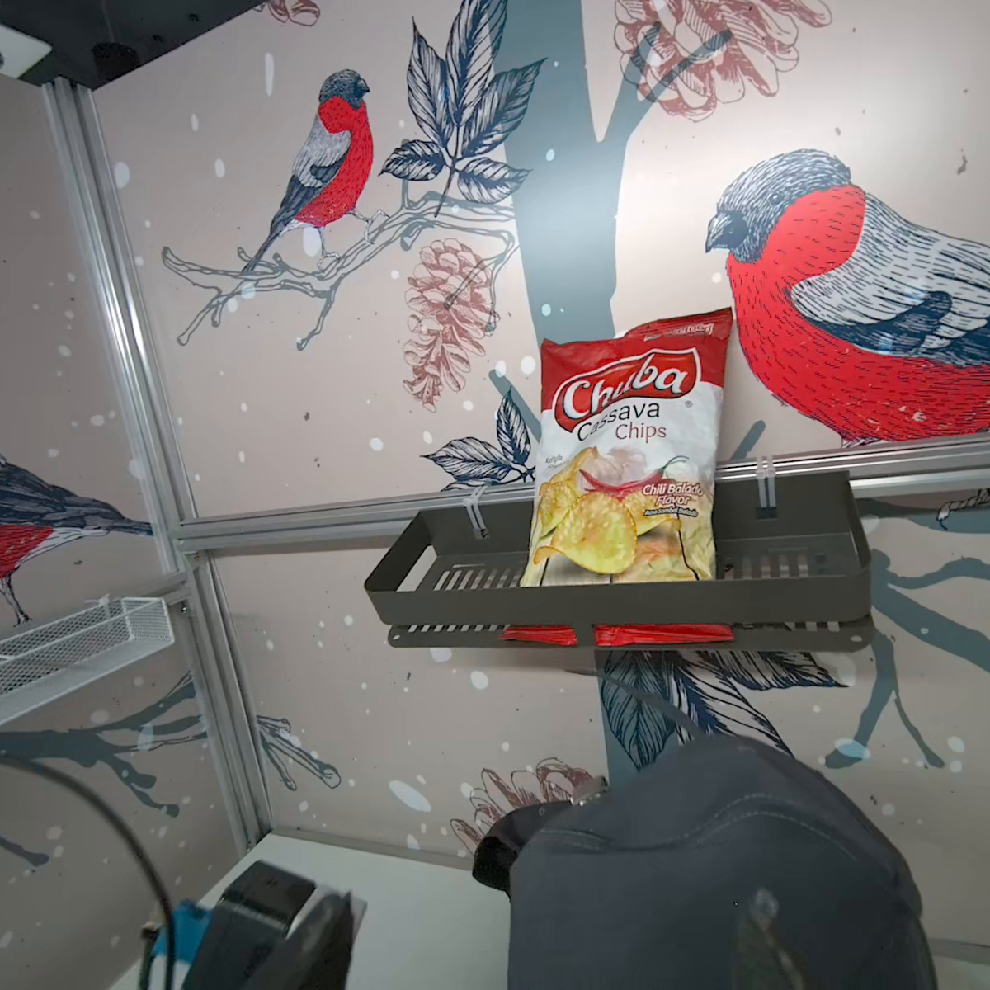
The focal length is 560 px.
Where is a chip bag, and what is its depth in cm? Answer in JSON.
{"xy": [630, 393], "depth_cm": 47.4}
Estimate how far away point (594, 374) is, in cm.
52.2
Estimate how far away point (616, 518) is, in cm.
43.4
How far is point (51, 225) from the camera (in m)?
0.657
